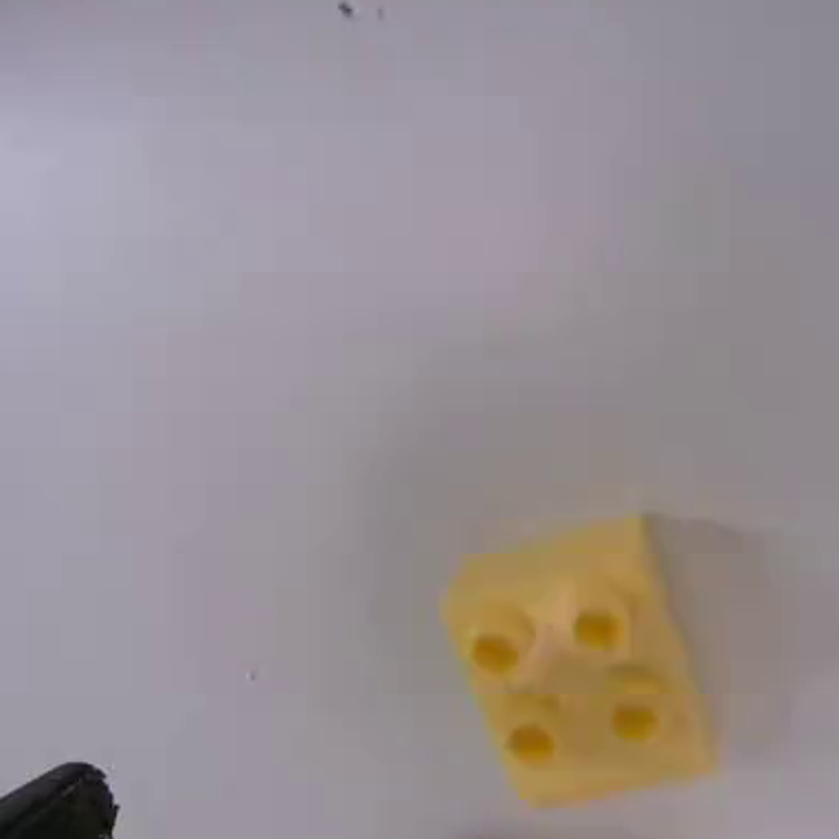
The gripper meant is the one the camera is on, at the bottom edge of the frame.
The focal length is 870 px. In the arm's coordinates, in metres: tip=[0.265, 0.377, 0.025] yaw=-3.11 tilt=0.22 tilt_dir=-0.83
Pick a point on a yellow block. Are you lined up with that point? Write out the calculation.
Yellow block: pixel (558, 624)
Spot straight below the gripper: (563, 655)
Offset right in the image ≈ -0.001 m
Offset up in the image ≈ 0.005 m
Image right, in the arm's axes = (cos(yaw), sin(yaw)) = (cos(-3.11), sin(-3.11)) = (-1.000, -0.032)
Image up, in the arm's axes = (-sin(yaw), cos(yaw)) = (0.032, -1.000)
Move = offset right * image right + offset up * image up = -0.001 * (-1.000, -0.032) + 0.005 * (0.032, -1.000) = (0.001, -0.005) m
Goal = tip + move = (0.265, 0.377) + (0.001, -0.005) = (0.266, 0.372) m
Length of the move = sqrt(0.001^2 + (-0.005)^2) = 0.005 m
Lined up (within 0.02 m)? 0.005 < 0.02, so yes
